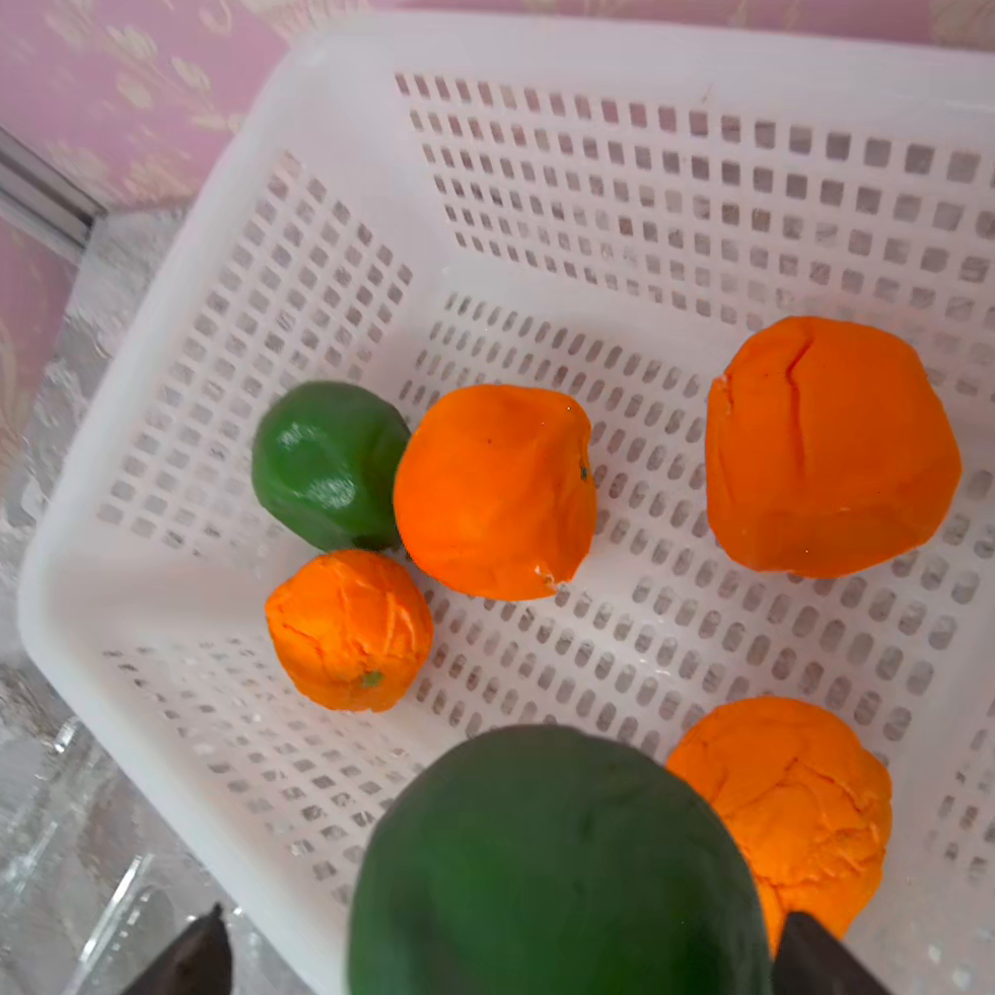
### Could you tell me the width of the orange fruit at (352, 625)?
Approximately 0.060 m.

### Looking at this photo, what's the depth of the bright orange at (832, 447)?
Approximately 0.195 m.

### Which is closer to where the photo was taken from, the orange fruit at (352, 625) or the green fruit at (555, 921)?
The green fruit.

